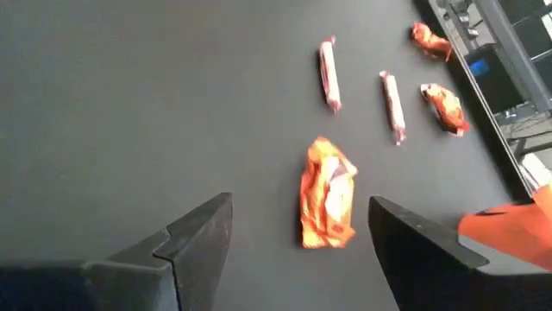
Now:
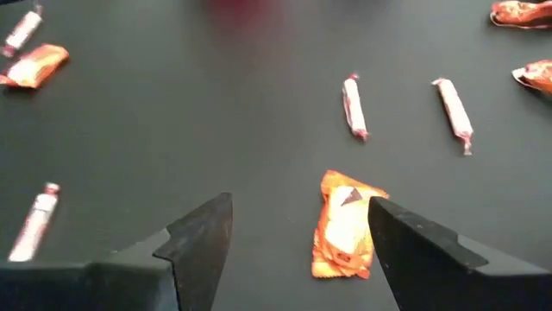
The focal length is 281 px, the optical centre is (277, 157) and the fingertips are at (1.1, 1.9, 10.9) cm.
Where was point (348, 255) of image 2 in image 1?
[342, 227]
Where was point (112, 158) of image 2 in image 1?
out of view
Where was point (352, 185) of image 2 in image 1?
[337, 155]
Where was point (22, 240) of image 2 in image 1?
out of view
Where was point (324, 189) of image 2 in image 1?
[313, 156]
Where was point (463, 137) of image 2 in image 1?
[399, 130]
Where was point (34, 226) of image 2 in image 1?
out of view
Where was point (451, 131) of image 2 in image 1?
[389, 122]
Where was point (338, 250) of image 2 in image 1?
[335, 222]
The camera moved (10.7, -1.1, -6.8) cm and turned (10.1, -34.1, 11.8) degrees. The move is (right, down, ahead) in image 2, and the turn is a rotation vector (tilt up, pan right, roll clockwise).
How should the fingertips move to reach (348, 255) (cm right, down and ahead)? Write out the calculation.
In image 1: (342, 227)
Lens distortion: small
Without the rotation = (342, 227) rotated by (-10.1, 34.1, -11.8) degrees = (628, 285)
Shift in x = 628 - 348 = 280 px
Pixels from centre = 628 - 277 = 351 px
Depth = (focal length * move right - pixels from centre * move ahead) / shift = (281 * 10.7 - 351 * (-6.8)) / 280 = (3006.7 - (-2386.8)) / 280 = 5393.5 / 280 = 19.3 cm
Right of the camera = (x - centre x) * depth / focal length = (348 - 277) * 19.3 / 281 = 4.9 cm
Down from the camera = (y - centre y) * depth / focal length = (255 - 157) * 19.3 / 281 = 6.7 cm
From the fingertips = (right, down, depth) - fingertips = (4.9, 6.7, 19.3) - (1.1, 1.9, 10.9) = (3.8, 4.8, 8.4) cm
Between the fingers? no
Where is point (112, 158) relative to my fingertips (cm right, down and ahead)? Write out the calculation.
In image 1: out of view, so can't triangulate
Depth by eye ~ 28.3 cm
Right of the camera ~ -16.8 cm
Down from the camera ~ 0.1 cm
From the fingertips = (right, down, depth) - fingertips = (-16.8, 0.1, 28.3) - (1.1, 1.9, 10.9) = (-17.9, -1.8, 17.4) cm
Between the fingers? no
